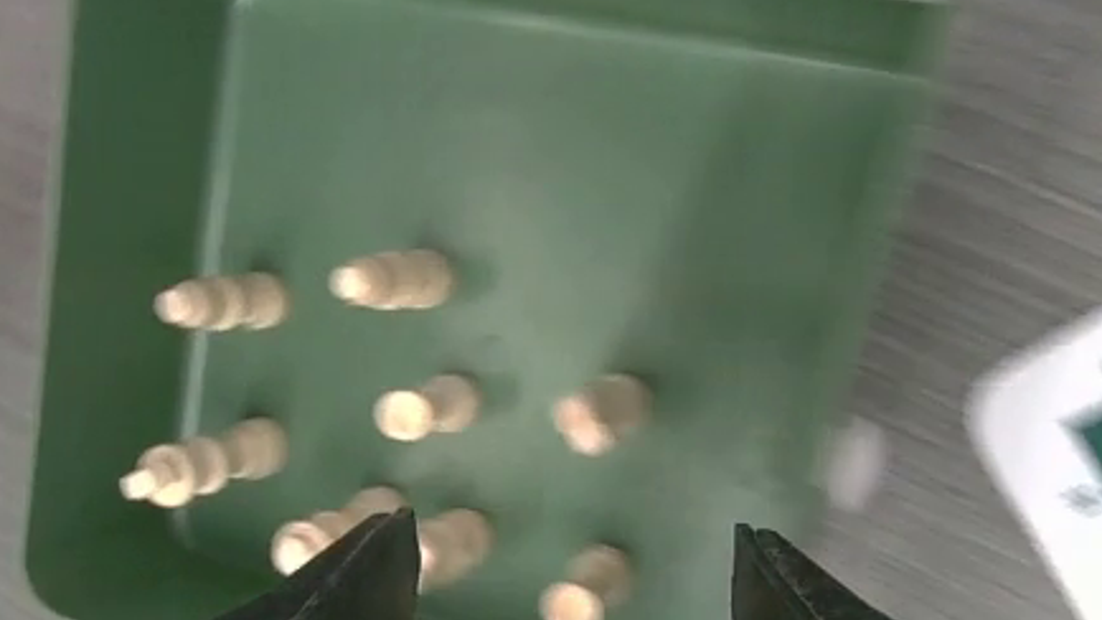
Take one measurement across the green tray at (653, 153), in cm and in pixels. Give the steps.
True size ~ 19.9 cm
Edges: (57, 228), (823, 432)
Size in the image = sqrt((823 - 57)**2 + (432 - 228)**2) = 793 px
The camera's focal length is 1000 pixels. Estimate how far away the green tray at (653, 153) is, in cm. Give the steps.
Distance = focal length * true size / size in the image = 1000 * 19.9 / 793 = 25.1 cm
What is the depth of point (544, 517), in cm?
27.8
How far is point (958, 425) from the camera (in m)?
0.244
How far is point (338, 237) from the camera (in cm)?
28.3
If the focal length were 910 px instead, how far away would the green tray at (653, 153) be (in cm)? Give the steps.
Distance = focal length * true size / size in the image = 910 * 19.9 / 793 = 22.8 cm
